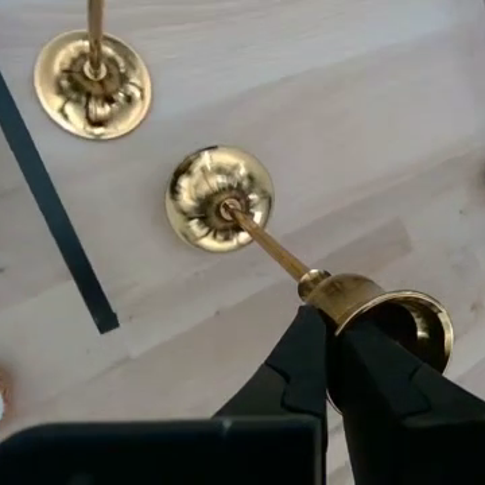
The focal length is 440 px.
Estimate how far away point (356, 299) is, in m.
0.105
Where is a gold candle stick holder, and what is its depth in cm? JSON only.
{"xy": [218, 189], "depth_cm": 25.0}
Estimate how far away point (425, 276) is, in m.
0.562
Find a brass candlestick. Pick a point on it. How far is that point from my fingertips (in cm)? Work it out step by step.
Where the fingertips would meet: at (324, 323), depth ≈ 11.0 cm
Brass candlestick: at (93, 82), depth ≈ 25.5 cm
Ahead = object depth − fingertip depth = 25.5 − 11.0 = 14.5 cm
Right of the fingertips ≈ -12.2 cm
Down from the fingertips ≈ -11.6 cm
Total distance = √(ahead² + right² + down²) = √(14.5² + (-12.2)² + (-11.6)²) = 22.2 cm
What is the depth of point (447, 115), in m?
0.379
